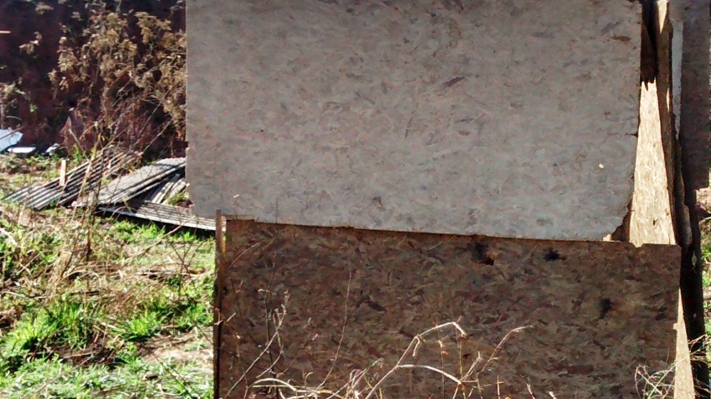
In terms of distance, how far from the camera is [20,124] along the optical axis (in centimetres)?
2004

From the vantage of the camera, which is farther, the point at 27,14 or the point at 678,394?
the point at 27,14

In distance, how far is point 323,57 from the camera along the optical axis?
14.8 ft

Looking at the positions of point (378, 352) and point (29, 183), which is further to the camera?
point (29, 183)

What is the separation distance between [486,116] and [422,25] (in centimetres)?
48

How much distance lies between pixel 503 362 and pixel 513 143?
978 millimetres

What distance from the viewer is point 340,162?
4503 millimetres

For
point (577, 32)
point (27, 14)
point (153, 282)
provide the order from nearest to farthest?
point (577, 32), point (153, 282), point (27, 14)

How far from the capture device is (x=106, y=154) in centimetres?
1222

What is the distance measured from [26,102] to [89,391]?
1543cm

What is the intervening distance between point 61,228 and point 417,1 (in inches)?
199

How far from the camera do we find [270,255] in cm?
466

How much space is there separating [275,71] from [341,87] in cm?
31

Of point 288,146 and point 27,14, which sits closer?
point 288,146

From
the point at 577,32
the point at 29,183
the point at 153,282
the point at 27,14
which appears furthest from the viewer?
the point at 27,14

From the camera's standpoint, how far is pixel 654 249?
13.9ft

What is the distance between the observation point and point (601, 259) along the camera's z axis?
170 inches

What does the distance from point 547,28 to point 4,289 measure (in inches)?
205

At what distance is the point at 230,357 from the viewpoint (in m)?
4.76

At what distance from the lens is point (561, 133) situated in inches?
168

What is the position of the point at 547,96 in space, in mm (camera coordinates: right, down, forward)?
(818, -435, 4275)

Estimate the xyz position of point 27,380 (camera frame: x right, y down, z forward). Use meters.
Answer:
(-2.02, 1.13, 6.26)

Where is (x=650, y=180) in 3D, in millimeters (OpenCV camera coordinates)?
(1501, -96, 5031)
